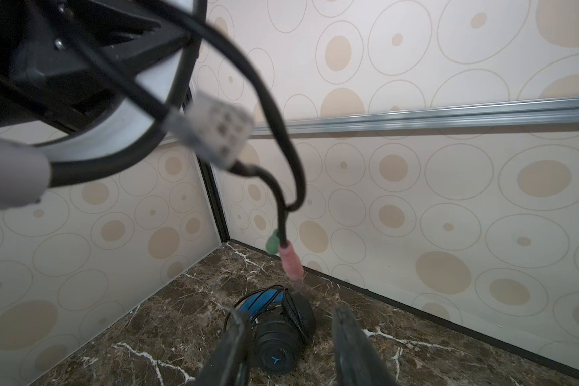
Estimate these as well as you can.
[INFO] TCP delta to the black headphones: Left by 0.015 m, then down by 0.337 m, then forward by 0.215 m
